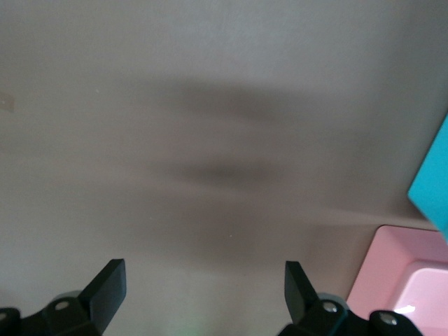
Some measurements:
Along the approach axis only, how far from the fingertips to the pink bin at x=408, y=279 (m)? 0.150
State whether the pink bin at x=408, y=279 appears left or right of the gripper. right
